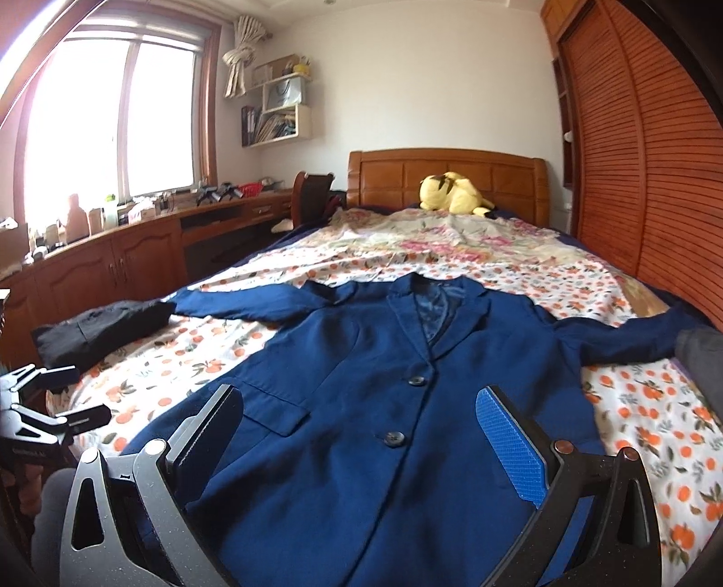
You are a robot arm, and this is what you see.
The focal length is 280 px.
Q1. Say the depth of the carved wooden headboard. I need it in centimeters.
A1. ~171.9 centimeters

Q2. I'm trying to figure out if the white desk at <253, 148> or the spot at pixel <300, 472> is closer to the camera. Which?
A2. no white desk in this image

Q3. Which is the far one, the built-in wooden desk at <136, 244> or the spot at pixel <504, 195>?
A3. the spot at pixel <504, 195>

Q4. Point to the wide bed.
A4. <588, 280>

